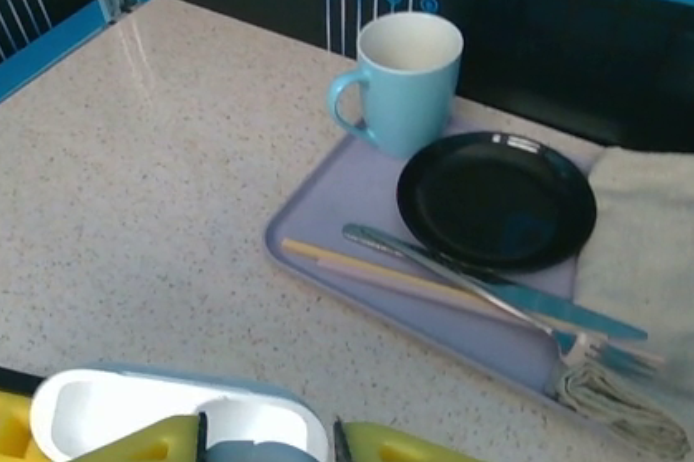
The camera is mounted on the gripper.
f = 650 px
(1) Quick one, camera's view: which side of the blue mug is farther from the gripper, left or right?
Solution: right
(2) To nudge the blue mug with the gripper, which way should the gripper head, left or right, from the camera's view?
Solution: right
